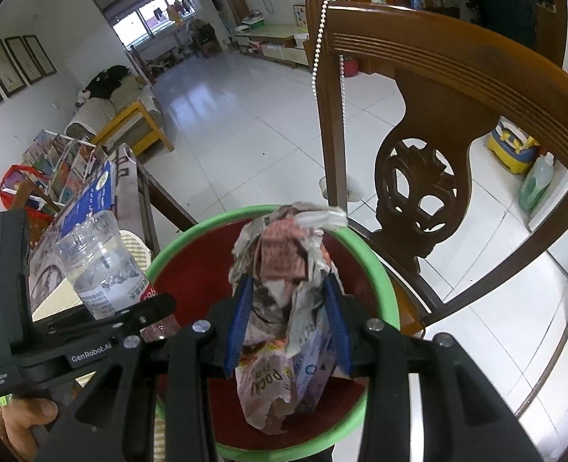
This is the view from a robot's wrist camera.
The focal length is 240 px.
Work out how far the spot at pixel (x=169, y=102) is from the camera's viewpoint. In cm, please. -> That's 267.9 centimetres.
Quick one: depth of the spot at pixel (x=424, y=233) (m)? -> The depth is 0.330 metres.
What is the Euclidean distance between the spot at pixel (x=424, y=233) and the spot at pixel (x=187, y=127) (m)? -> 2.322 metres
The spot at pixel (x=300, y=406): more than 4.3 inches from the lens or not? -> Yes
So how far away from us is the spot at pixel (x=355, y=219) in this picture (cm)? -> Its depth is about 108.4 centimetres.
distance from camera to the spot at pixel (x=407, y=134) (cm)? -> It's 26.5 centimetres away.
